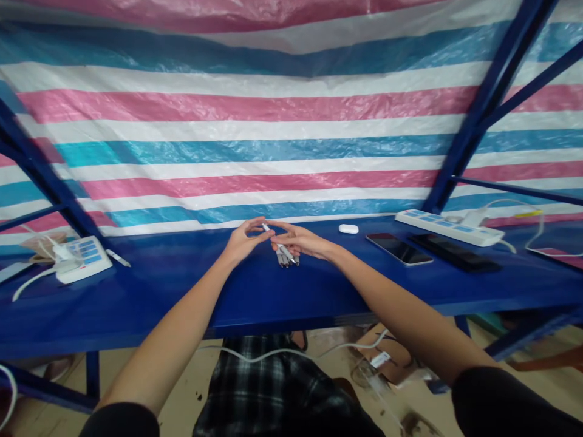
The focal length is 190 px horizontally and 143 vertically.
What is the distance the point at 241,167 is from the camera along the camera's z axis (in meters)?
0.547

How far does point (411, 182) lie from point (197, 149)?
0.689m

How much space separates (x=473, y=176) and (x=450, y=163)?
126mm

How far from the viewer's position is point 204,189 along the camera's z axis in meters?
0.557

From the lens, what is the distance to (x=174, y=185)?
0.508 meters

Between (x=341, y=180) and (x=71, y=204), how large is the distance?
2.768ft

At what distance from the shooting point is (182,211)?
0.591 metres

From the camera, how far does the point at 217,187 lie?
0.573 m

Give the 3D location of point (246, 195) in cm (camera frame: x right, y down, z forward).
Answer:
(-14.9, -9.8, 60.7)

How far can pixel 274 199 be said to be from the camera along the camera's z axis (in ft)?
2.108

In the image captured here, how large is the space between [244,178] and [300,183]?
0.179 metres

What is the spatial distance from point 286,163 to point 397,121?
1.080 feet

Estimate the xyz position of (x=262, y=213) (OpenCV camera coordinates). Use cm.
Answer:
(-10.2, -2.2, 65.1)

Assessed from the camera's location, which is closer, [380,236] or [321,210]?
[321,210]

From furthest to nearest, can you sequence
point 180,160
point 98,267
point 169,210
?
point 169,210 → point 180,160 → point 98,267

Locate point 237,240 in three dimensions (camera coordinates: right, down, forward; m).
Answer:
(-0.118, 0.063, 0.401)

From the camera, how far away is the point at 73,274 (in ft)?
1.182

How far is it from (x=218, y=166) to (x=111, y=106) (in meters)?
0.295

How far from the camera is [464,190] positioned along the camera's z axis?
0.759 metres

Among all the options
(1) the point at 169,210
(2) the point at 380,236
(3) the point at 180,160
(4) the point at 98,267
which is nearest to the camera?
(4) the point at 98,267

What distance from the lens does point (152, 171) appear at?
1.547 feet

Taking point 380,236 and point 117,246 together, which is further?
point 380,236

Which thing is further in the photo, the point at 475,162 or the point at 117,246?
the point at 475,162
